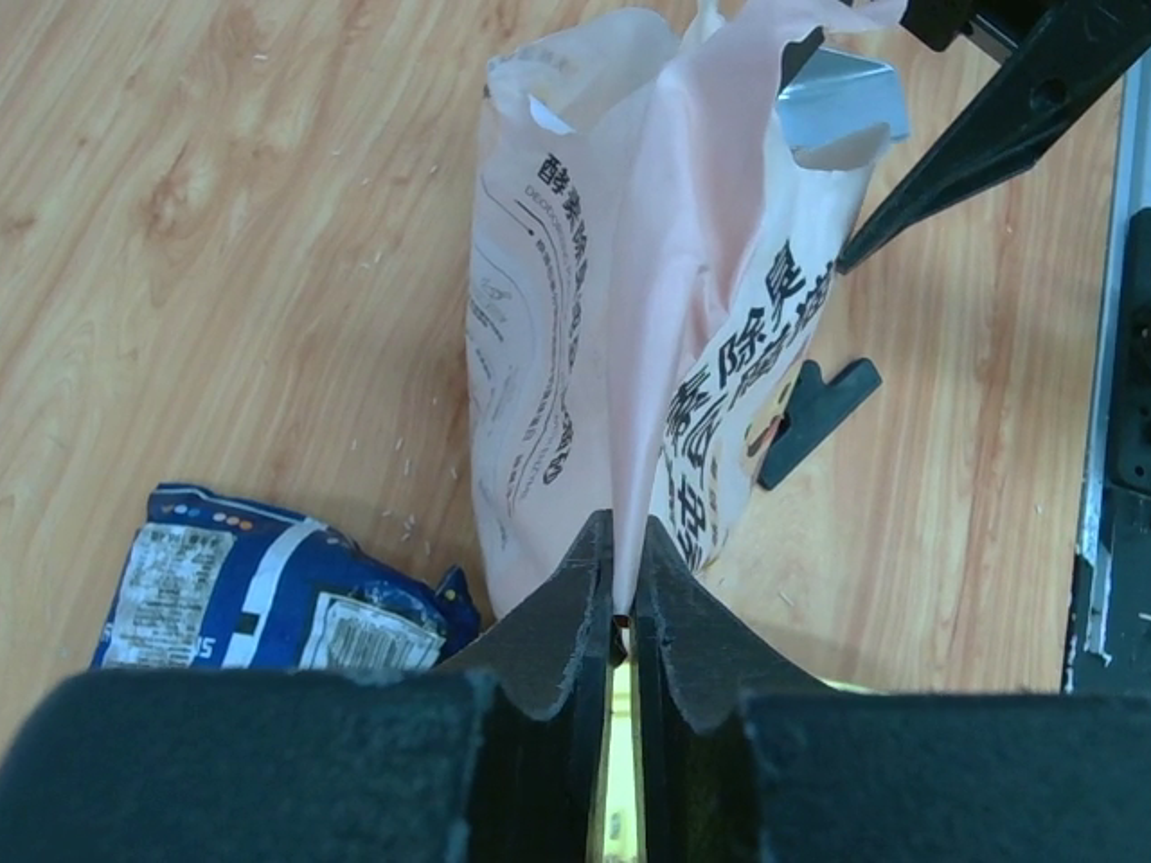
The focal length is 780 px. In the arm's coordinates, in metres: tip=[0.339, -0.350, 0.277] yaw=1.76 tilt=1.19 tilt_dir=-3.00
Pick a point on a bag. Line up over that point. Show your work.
Bag: pixel (254, 592)
Going straight down, the gripper lands at: (623, 529)
Error right in the picture ≈ -0.137 m
Error up in the picture ≈ 0.007 m (measured in the arm's xy plane; from this camera angle, the point appears below the landing spot)
Picture right, in the arm's axes = (cos(yaw), sin(yaw)) = (cos(1.76), sin(1.76)) = (-0.188, 0.982)
Picture up, in the arm's axes = (-sin(yaw), cos(yaw)) = (-0.982, -0.188)
Move = error right × picture right + error up × picture up = -0.137 × (-0.188, 0.982) + 0.007 × (-0.982, -0.188) = (0.019, -0.136) m
New position = tip + move = (0.339, -0.350) + (0.019, -0.136) = (0.358, -0.486) m
Distance to move = √(0.019² + (-0.136)²) = 0.137 m
Lined up already (within 0.02 m)? 0.137 ≥ 0.02, so no
